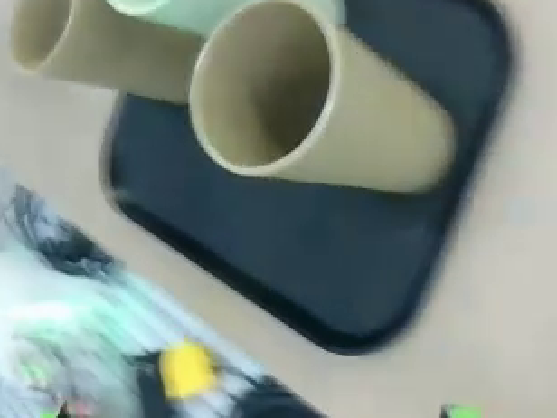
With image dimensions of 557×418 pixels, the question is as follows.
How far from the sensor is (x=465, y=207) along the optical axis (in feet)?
1.334

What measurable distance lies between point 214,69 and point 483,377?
245 mm

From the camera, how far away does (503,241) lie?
38.9cm

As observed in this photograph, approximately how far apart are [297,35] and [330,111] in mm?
75

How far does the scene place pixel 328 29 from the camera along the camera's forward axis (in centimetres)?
28.8

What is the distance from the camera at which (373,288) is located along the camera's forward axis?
0.433m

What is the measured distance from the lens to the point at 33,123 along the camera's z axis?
70.4cm

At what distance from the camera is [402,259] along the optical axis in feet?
1.385

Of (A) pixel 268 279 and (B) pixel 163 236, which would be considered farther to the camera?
(B) pixel 163 236

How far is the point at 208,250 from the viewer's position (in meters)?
0.525

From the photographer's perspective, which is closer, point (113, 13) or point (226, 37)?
point (226, 37)

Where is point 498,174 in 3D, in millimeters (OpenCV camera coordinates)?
(137, -22, 395)

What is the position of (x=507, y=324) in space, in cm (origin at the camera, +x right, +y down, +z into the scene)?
(14.1, 7.0, 38.2)

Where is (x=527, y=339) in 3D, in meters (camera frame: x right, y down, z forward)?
(0.151, 0.077, 0.373)

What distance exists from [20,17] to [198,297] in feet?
0.867

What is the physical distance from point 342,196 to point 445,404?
0.517 ft

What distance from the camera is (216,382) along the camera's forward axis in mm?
701

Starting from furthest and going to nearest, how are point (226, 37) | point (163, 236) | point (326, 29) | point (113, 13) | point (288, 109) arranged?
point (163, 236), point (113, 13), point (288, 109), point (226, 37), point (326, 29)

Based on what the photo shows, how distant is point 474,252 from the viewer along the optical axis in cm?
40.0

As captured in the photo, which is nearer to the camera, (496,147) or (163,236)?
(496,147)

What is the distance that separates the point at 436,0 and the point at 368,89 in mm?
158

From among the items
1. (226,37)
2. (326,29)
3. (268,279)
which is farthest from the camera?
(268,279)

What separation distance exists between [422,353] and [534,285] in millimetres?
87
